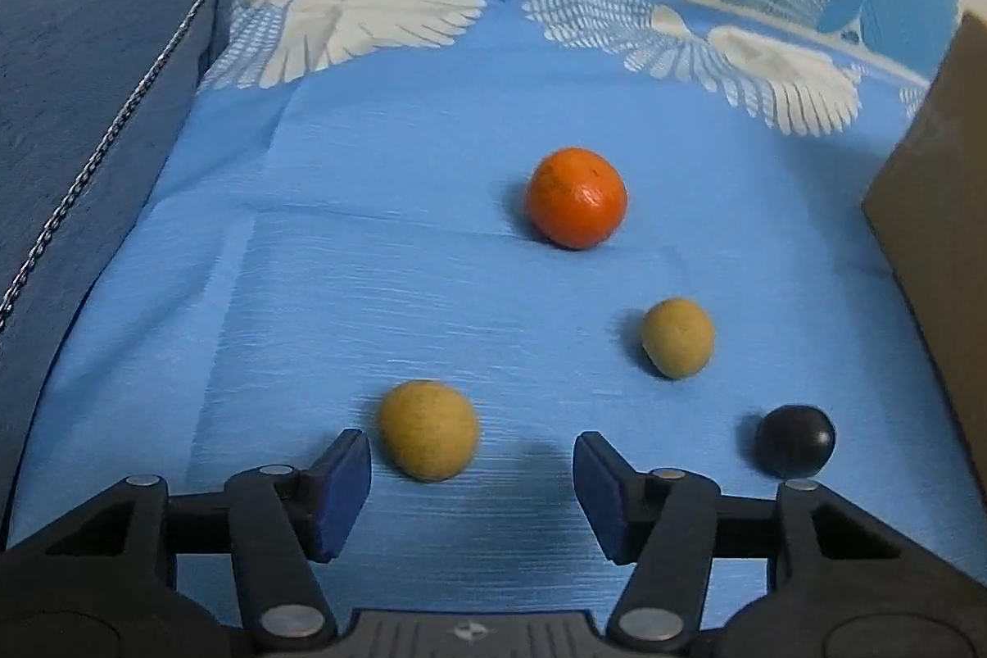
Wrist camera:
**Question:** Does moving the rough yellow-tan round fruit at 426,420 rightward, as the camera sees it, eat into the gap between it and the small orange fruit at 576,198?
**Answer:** yes

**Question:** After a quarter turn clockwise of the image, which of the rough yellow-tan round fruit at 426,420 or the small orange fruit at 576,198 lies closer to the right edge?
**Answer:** the small orange fruit

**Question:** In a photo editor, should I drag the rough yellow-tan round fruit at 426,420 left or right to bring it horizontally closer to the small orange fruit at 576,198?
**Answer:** right

